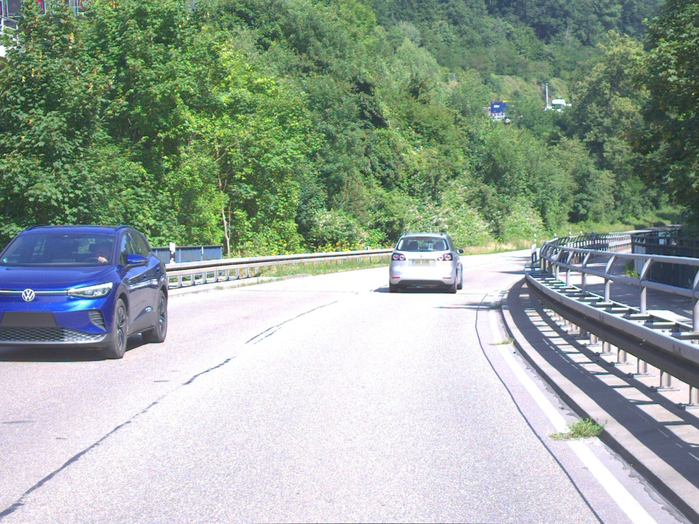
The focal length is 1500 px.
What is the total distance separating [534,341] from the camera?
19247 mm

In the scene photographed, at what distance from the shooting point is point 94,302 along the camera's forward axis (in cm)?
1799

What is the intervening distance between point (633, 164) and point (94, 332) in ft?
41.8

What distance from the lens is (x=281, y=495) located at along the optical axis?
28.4ft

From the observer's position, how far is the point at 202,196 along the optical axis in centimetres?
4680

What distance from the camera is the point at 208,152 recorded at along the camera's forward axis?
49162mm

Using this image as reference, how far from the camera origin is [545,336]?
19990mm

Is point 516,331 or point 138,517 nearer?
point 138,517

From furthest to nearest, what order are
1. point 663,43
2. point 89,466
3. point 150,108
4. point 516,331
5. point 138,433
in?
point 150,108
point 663,43
point 516,331
point 138,433
point 89,466

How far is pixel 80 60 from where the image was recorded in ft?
118

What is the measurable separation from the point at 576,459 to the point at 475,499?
1.70 m

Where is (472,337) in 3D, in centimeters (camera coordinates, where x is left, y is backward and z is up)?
(-174, -2111, -106)

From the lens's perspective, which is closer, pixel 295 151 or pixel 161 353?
pixel 161 353

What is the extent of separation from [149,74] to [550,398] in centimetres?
3175

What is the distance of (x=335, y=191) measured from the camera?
246 feet

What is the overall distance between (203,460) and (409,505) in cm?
199

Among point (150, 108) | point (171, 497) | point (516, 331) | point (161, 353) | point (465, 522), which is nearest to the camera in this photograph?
point (465, 522)

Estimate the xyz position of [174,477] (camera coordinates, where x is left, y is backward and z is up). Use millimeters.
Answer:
(1079, -9230, -1316)

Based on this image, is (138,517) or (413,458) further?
(413,458)

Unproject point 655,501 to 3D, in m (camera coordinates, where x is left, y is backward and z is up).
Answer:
(-1.74, -8.50, -1.35)

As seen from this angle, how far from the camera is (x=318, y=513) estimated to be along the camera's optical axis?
26.5 feet

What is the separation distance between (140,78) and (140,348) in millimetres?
26035

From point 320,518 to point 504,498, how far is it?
45.0 inches
